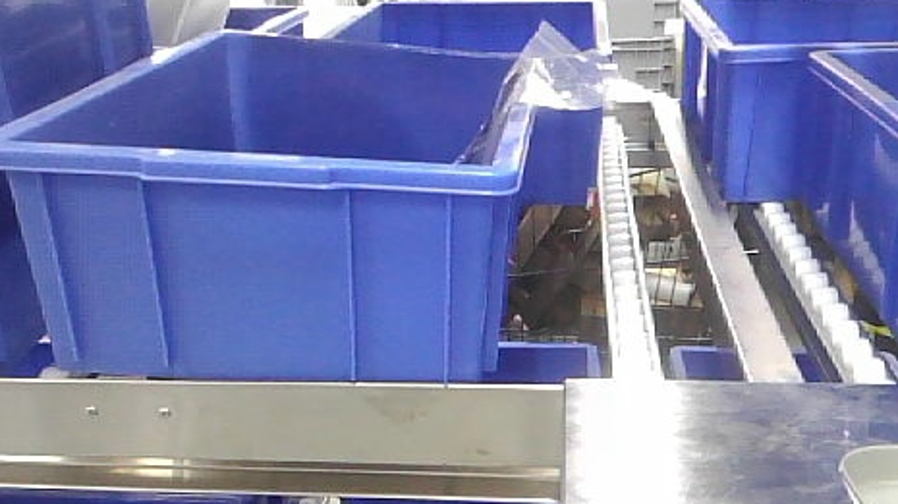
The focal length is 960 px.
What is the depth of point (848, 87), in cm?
80.6
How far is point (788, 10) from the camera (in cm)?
129.4
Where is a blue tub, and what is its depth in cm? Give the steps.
Position in the image: (253, 205)
Endpoints: (16, 196), (514, 216)
Size in pixels = sqrt((514 - 16)^2 + (216 - 196)^2) = 498 px
Physical size ≈ 31.3 cm
Depth = focal length * physical size / size in pixels = 960 * 31.3 / 498 = 60.3 cm
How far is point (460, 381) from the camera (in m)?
0.655
